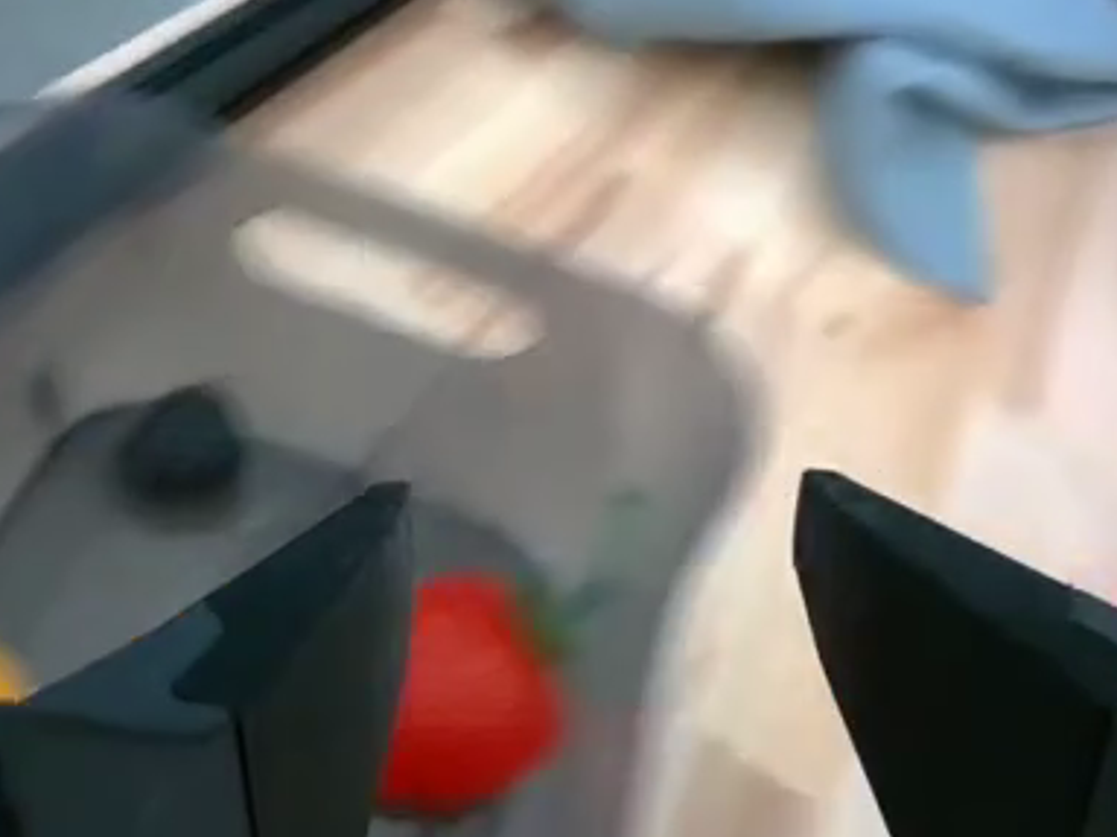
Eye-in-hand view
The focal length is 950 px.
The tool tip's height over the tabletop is 10.7 cm.
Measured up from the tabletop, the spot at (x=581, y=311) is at 7.4 cm.
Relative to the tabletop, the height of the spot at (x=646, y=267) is 0.0 cm.
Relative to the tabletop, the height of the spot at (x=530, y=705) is 3.4 cm.
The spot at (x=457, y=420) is 3.2 cm above the tabletop.
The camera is 20.1 cm above the tabletop.
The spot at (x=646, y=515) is 5.4 cm above the tabletop.
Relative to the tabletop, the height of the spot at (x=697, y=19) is 2.2 cm.
